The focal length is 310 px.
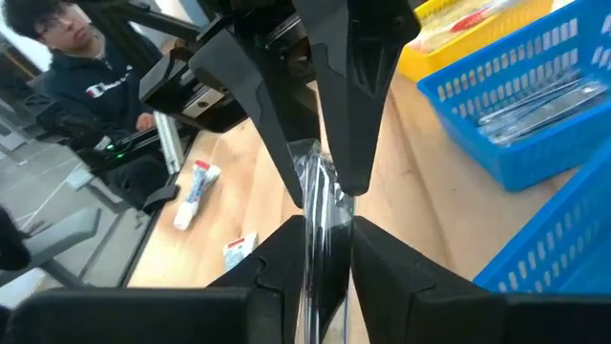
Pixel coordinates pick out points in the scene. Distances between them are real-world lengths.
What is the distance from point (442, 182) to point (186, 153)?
0.407 m

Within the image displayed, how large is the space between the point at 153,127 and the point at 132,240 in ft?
3.844

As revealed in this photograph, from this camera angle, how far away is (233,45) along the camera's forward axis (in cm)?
12.8

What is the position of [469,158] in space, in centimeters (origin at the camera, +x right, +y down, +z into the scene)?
(13.7, -1.2, 25.4)

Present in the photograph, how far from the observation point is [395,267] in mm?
68

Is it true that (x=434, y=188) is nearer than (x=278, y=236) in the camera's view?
No

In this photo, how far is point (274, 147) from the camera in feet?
0.385

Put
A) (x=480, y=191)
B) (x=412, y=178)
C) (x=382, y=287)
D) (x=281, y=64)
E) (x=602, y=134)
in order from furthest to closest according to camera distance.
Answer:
1. (x=412, y=178)
2. (x=480, y=191)
3. (x=602, y=134)
4. (x=281, y=64)
5. (x=382, y=287)

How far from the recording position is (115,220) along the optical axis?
71.27 inches

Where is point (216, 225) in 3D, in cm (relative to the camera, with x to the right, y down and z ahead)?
(-9.6, 5.8, 34.4)

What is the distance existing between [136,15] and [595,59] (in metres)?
0.527

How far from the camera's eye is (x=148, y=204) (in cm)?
43.5

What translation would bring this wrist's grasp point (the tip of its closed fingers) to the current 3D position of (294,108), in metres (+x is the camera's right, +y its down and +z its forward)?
(-0.014, -0.047, 0.025)

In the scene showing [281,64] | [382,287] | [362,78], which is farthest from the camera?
[281,64]

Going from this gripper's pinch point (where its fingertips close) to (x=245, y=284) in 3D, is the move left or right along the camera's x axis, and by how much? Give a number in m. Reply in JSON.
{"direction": "left", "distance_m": 0.022}

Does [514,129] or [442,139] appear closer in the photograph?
[514,129]

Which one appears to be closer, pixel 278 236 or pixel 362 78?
pixel 278 236

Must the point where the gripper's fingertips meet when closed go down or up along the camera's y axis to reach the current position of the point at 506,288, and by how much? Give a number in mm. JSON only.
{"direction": "down", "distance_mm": 36}

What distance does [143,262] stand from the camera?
35.8 centimetres

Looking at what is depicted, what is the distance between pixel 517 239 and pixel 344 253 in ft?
0.320

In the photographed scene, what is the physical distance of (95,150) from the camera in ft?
2.008

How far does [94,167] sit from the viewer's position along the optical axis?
63.2cm

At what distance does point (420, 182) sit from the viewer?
0.259 meters

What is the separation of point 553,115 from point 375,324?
245mm

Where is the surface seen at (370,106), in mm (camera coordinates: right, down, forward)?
(24, -24, 111)

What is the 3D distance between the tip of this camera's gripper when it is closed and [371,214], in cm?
15.8
